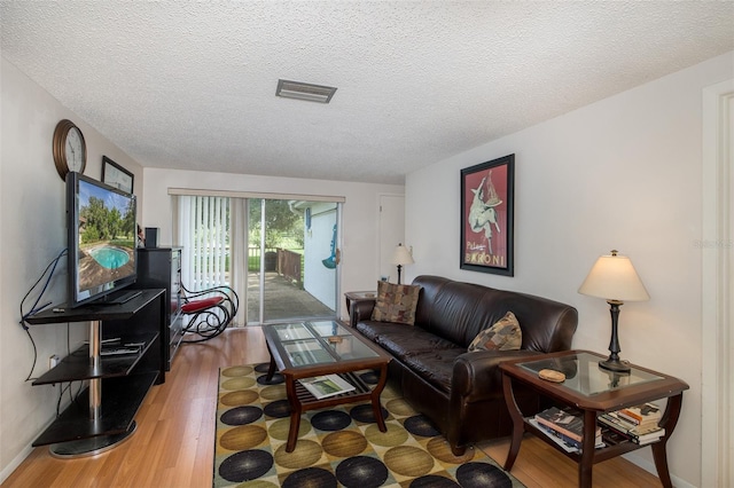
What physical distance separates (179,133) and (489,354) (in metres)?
3.10

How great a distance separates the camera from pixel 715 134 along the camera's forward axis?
5.93ft

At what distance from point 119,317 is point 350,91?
1972 mm

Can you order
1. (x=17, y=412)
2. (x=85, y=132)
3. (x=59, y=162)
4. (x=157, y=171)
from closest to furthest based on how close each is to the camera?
(x=17, y=412), (x=59, y=162), (x=85, y=132), (x=157, y=171)

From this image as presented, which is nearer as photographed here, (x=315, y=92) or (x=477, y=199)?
(x=315, y=92)

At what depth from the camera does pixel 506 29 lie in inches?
62.4

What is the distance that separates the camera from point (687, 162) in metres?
1.93

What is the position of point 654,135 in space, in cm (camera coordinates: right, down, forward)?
(168, -63, 208)

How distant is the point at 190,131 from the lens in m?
3.10

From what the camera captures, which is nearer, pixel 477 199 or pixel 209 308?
pixel 477 199

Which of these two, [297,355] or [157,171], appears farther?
[157,171]

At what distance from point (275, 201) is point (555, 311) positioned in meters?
4.13

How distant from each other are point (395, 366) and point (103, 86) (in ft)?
9.25

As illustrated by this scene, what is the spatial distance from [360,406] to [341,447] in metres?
0.58

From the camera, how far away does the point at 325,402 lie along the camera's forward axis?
92.9 inches

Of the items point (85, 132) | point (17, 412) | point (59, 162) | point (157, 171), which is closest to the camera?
point (17, 412)

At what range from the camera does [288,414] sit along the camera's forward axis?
2.66 metres

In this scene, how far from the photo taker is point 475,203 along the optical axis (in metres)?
3.52

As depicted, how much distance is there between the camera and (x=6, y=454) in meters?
1.91

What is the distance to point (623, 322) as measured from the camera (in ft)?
7.27

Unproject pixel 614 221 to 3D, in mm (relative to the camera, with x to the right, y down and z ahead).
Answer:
(1591, -144, 2297)

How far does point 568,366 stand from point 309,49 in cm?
221

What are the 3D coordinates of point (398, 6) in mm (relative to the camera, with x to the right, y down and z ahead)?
(126, -948, 1421)
